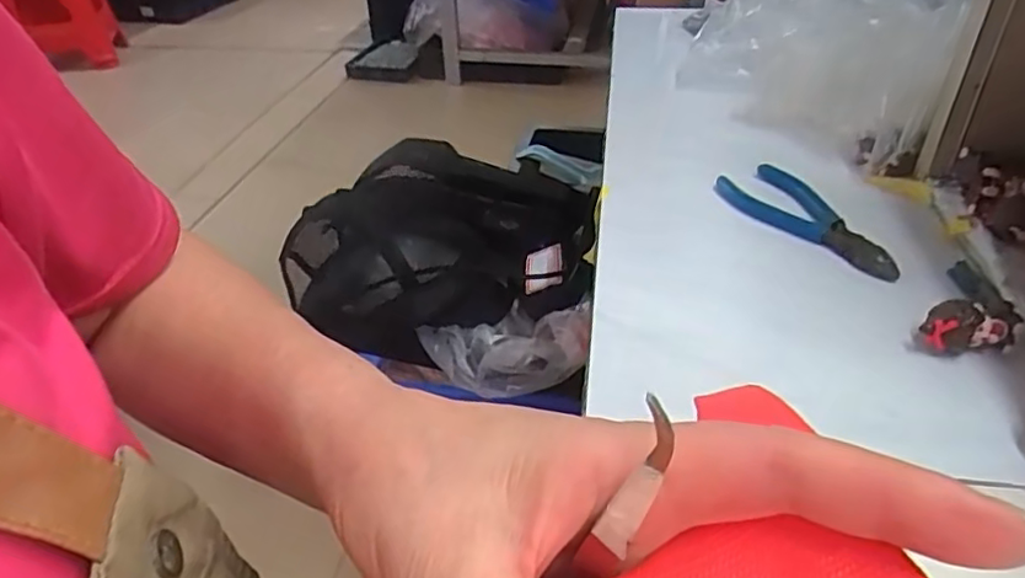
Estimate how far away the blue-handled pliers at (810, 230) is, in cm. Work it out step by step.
Opposite edges: (716, 179), (899, 272)
Real size across the view ≈ 12.6 cm
Apparent size = √((899 − 716)² + (272 − 179)²) = 205 px
Focal length ≈ 700 px
Distance = focal length × real size / apparent size = 700 × 12.6 / 205 = 43.0 cm
